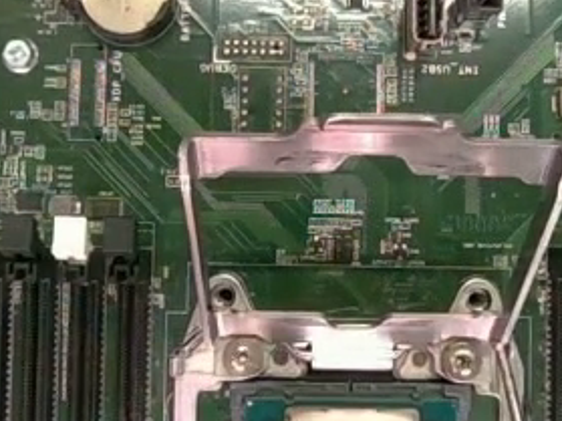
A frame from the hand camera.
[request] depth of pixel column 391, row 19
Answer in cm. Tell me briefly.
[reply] Depth: 17.8 cm.
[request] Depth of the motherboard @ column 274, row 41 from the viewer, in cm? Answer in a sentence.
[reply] The camera is 17.8 cm from the motherboard @ column 274, row 41.
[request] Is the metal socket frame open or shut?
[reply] The metal frame is lifted open.
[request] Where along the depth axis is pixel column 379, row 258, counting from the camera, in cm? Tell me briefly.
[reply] Close to 17.6 cm.
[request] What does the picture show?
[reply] A close view of a green computer motherboard with an open metal processor socket frame, memory slots at the left and a round battery at the top.
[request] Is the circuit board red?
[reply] No, it's green.
